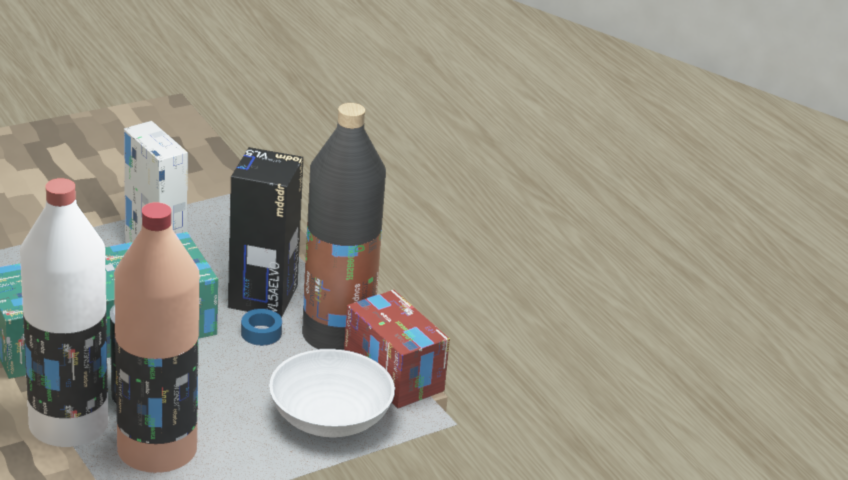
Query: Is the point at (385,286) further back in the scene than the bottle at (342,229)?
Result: Yes.
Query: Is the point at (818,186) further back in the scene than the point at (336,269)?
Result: Yes.
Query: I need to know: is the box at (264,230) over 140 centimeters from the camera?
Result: Yes.
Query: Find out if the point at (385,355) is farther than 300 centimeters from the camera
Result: No.
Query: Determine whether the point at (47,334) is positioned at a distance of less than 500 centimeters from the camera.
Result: Yes.
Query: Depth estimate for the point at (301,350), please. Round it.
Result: Roughly 226 centimeters.
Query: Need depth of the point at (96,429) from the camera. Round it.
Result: Roughly 209 centimeters.
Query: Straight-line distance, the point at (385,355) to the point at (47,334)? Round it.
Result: Roughly 40 centimeters.
